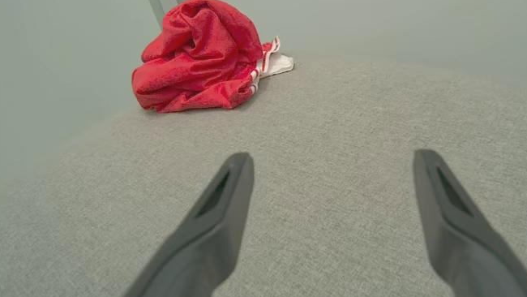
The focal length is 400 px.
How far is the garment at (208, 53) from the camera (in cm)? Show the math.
Physical span ~ 16.2 cm
Edge pixels: (139, 102), (253, 23)
Span in pixels = sqrt((253 - 139)**2 + (102 - 23)**2) = 139 px
Distance from the camera = focal length * physical span / span in pixels = 400 * 16.2 / 139 = 46.6 cm
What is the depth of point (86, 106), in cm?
100.3
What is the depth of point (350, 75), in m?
0.47
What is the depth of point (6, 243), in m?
0.34
